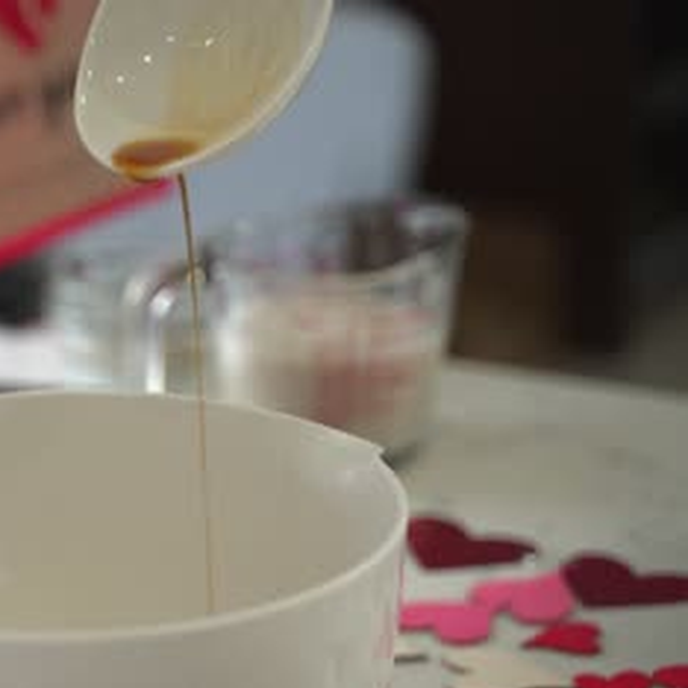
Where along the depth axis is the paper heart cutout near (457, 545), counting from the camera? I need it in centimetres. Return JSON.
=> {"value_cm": 115}
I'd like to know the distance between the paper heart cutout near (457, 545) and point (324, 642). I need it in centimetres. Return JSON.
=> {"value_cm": 32}
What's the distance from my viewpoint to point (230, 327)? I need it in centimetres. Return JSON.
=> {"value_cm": 127}
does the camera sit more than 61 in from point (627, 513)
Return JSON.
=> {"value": false}
